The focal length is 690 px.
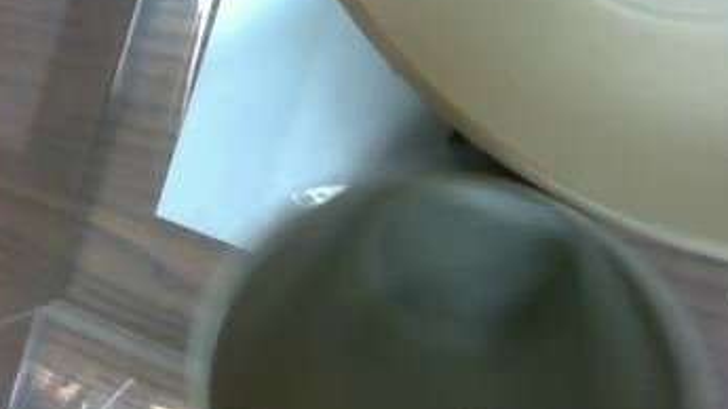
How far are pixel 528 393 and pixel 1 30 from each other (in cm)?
18.4

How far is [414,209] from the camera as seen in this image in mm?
185

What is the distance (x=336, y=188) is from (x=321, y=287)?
1.12 inches

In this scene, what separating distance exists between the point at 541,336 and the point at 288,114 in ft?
0.301

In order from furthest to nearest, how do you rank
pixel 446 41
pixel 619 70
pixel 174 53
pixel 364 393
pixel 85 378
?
pixel 85 378
pixel 174 53
pixel 364 393
pixel 619 70
pixel 446 41

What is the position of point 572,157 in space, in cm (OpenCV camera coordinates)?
(3.0, -0.7, 9.9)

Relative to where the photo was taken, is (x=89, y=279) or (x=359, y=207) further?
(x=89, y=279)

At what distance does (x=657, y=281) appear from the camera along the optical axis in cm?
18.6

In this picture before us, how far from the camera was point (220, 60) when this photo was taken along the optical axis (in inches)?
7.47

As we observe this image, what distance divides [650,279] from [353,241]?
3.17 inches

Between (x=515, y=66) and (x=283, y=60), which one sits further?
(x=283, y=60)

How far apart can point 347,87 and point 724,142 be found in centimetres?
9.8

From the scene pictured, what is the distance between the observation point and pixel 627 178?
0.101 metres

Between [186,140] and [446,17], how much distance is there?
105 mm

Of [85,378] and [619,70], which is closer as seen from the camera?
[619,70]

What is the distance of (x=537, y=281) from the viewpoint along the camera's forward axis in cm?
18.4

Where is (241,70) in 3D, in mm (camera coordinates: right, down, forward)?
(-34, -37, 190)

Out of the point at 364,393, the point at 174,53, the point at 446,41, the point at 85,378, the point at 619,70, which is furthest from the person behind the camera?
the point at 85,378

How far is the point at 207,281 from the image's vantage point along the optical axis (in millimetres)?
204

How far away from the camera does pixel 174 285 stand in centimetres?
20.6

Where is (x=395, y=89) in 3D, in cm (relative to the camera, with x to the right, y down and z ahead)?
(0.8, -3.1, 18.5)

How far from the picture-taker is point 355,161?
190 millimetres

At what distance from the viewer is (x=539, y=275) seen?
18.4 cm
